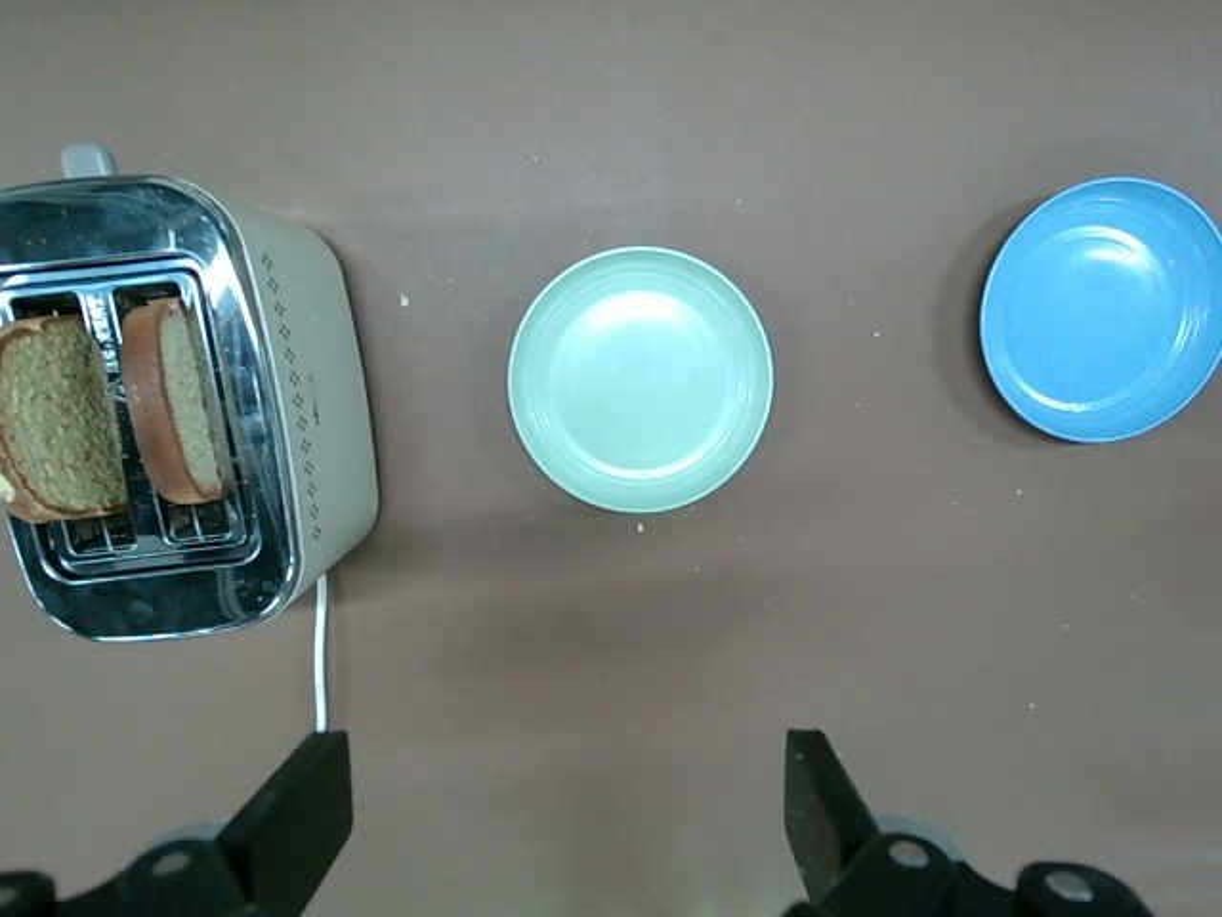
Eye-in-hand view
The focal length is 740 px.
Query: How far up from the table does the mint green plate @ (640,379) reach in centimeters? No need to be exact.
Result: 2
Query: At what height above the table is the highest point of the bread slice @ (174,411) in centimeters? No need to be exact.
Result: 23
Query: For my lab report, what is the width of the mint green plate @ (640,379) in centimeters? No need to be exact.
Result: 20
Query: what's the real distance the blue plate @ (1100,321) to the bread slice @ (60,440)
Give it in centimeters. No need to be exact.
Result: 70
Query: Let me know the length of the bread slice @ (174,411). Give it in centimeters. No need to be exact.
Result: 10
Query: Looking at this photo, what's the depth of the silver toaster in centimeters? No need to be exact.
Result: 41
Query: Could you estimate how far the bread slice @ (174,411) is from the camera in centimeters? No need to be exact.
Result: 35
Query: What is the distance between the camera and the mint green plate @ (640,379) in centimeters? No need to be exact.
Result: 57
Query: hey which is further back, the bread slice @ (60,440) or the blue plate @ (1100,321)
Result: blue plate
